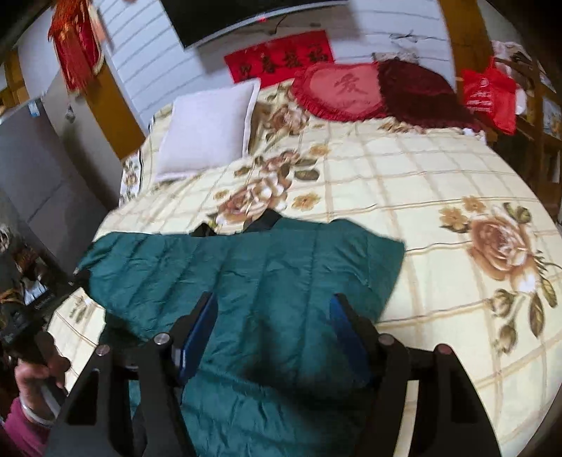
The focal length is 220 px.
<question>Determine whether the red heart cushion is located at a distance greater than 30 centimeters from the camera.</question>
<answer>Yes.</answer>
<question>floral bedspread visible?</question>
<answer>Yes.</answer>
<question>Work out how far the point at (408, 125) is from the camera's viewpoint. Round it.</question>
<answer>Approximately 57 centimeters.</answer>
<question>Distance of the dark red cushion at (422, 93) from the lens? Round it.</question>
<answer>Approximately 58 centimeters.</answer>
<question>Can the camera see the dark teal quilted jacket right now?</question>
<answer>Yes.</answer>
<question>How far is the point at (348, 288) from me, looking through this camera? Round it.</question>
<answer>Approximately 19 centimeters.</answer>
